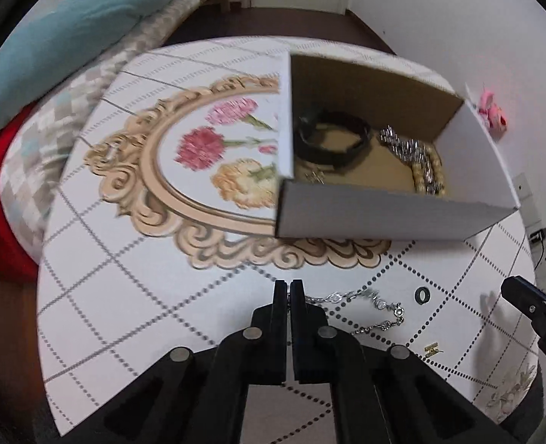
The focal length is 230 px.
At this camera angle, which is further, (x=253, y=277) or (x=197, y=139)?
(x=197, y=139)

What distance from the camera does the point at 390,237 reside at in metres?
0.153

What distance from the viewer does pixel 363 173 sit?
18.1 cm

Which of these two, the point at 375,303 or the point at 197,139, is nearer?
the point at 375,303

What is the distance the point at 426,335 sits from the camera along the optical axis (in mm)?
133

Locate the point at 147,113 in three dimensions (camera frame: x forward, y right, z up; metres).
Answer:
(0.204, -0.135, 0.115)

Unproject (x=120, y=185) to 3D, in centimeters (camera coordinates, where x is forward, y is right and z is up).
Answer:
(17.0, -13.2, 3.2)

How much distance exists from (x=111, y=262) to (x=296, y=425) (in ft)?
0.572

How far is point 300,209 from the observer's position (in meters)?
0.117

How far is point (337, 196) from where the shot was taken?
102 mm

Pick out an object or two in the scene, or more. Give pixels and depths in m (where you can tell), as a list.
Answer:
- black band (334, 138)
- silver chain (375, 303)
- flower medallion (208, 164): 0.179 m
- open white cardboard box (379, 214): 0.118 m

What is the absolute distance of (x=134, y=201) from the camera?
16.5 cm

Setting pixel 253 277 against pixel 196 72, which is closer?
pixel 253 277

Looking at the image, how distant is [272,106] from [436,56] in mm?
1131

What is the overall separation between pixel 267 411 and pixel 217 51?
1.284ft

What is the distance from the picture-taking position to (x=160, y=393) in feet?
0.154

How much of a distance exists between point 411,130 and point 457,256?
13.1 cm

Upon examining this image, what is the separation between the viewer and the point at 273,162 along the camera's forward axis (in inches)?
7.18
